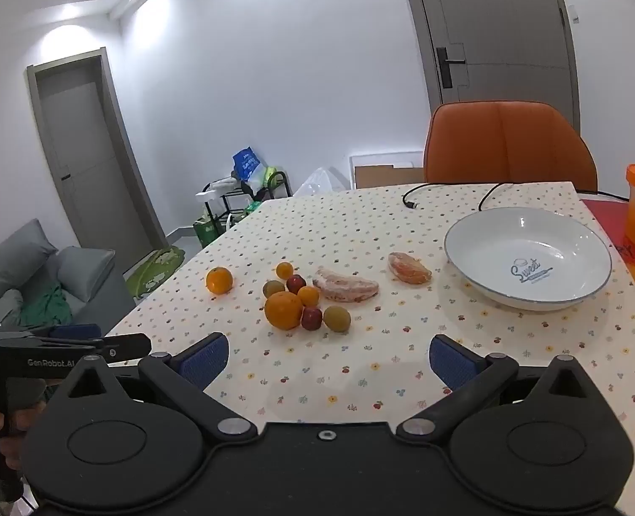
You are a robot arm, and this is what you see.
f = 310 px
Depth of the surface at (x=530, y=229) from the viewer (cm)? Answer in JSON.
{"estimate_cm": 35.1}
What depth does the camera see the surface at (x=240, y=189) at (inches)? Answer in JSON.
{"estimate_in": 85.2}
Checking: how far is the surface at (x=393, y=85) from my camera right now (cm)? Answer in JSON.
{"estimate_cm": 153.8}
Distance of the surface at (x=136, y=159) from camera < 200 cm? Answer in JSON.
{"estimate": false}
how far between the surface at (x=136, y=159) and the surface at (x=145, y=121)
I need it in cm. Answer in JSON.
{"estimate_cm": 36.2}
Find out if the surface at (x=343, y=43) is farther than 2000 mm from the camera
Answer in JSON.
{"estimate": false}
